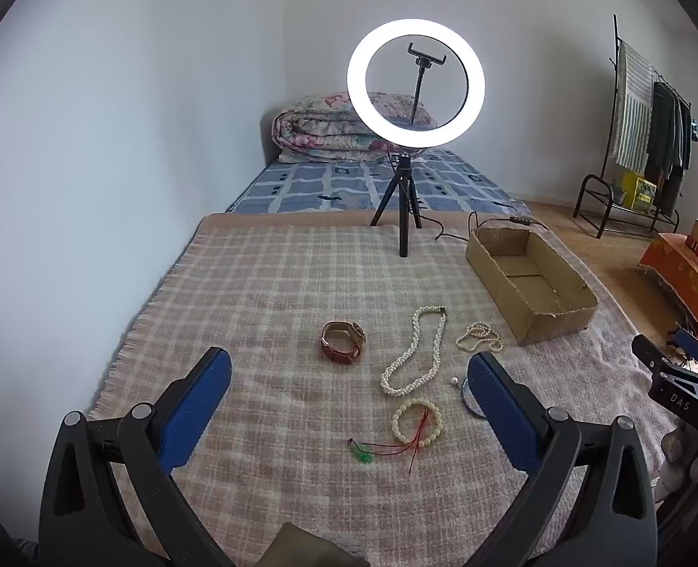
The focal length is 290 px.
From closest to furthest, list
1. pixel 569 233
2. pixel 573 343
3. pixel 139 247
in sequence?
pixel 573 343 → pixel 139 247 → pixel 569 233

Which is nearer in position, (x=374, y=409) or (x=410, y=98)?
(x=374, y=409)

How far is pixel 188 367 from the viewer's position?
0.335m

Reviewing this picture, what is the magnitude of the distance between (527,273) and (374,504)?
0.498 m

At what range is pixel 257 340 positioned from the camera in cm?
38.1

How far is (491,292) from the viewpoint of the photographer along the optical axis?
1.476ft

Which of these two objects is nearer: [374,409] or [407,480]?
[407,480]

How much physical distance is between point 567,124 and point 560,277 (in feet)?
6.191

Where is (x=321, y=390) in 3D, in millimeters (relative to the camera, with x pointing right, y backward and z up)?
(-33, -324, -128)

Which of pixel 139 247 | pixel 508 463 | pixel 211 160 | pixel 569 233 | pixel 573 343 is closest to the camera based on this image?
pixel 508 463

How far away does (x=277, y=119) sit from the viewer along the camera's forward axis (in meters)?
1.040

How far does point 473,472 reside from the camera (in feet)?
0.763

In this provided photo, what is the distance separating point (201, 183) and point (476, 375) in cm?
74.0

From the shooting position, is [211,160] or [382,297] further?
[211,160]

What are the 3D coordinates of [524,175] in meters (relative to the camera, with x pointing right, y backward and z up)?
(1.271, -1.671, 0.761)

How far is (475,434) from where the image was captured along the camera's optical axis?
0.269 meters

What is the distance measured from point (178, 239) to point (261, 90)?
0.847m

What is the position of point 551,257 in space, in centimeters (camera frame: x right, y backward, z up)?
(40.8, -47.1, 4.7)

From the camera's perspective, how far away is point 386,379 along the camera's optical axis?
1.090ft

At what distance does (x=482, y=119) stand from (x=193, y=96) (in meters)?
1.675

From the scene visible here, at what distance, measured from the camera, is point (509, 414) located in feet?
0.236

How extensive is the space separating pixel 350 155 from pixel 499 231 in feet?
2.835

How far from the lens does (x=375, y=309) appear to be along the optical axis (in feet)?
1.427
